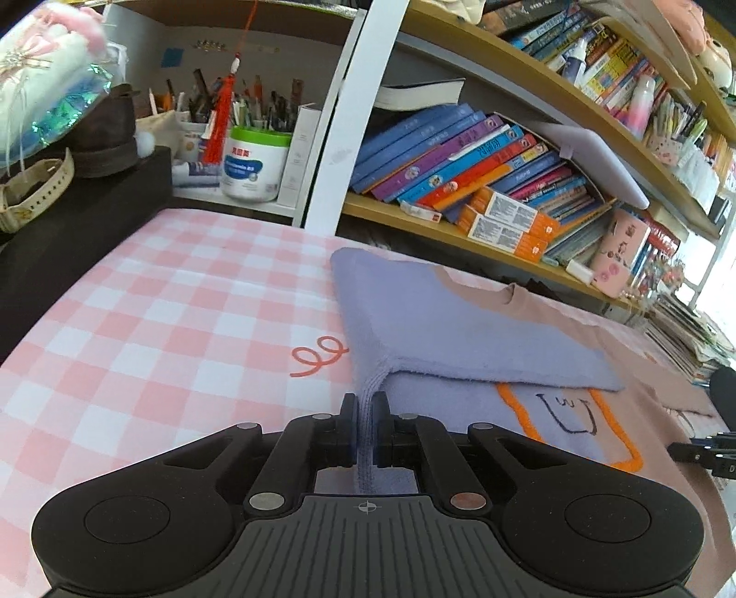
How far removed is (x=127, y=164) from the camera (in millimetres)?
271

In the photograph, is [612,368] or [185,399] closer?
[185,399]

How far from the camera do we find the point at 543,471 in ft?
0.22

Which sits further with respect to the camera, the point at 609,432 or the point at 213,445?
the point at 609,432

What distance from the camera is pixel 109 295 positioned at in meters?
0.20

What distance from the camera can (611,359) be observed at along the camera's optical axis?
37.4 cm

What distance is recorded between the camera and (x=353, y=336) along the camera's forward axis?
0.817 feet

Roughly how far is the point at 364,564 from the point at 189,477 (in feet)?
0.14

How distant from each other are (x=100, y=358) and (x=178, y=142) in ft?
1.46

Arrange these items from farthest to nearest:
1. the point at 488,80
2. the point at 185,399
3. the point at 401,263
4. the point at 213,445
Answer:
the point at 488,80 > the point at 401,263 > the point at 185,399 > the point at 213,445

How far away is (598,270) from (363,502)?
0.69m

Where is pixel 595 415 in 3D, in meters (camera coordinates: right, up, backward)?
(0.207, -0.089, -0.256)

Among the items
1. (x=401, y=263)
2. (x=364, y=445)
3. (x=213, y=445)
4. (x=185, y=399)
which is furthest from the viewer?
(x=401, y=263)

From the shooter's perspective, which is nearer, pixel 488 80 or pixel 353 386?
pixel 353 386

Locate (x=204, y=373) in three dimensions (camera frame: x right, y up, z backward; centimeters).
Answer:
(-9.5, -3.3, -18.2)

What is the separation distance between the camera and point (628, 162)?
1.709 feet

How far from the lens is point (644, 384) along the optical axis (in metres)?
0.35

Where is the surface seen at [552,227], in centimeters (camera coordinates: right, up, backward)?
(30.6, 15.1, -50.1)

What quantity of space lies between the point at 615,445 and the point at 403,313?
22.4cm

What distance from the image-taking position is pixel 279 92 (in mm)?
530

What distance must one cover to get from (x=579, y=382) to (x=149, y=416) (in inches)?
13.81

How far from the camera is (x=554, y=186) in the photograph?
1.679 ft

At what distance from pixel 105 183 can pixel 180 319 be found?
192 mm
